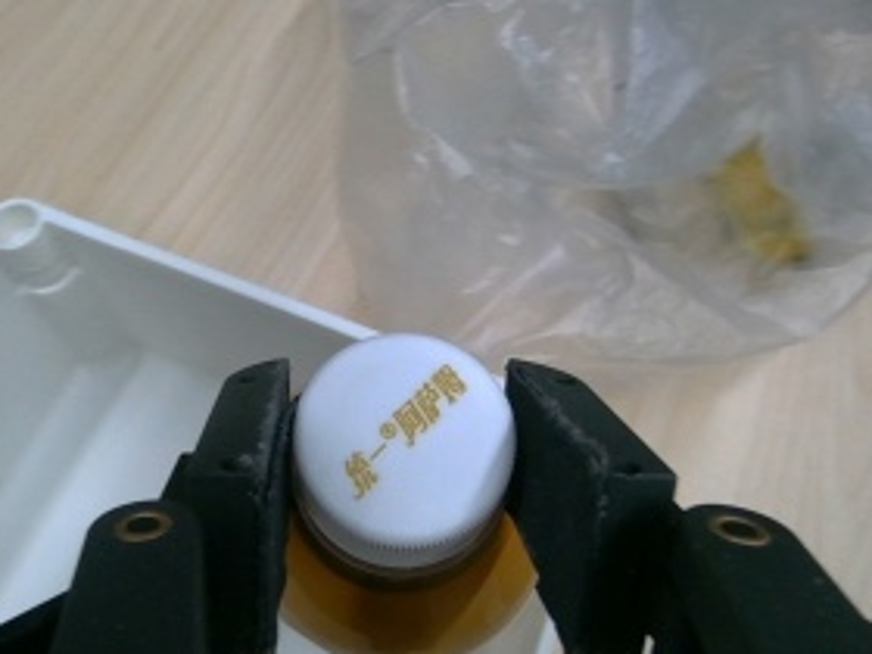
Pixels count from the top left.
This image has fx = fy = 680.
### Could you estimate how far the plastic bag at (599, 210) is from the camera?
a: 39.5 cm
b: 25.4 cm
b

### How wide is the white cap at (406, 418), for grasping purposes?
3.0 cm

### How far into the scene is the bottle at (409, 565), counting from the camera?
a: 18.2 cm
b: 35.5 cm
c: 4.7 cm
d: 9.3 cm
d

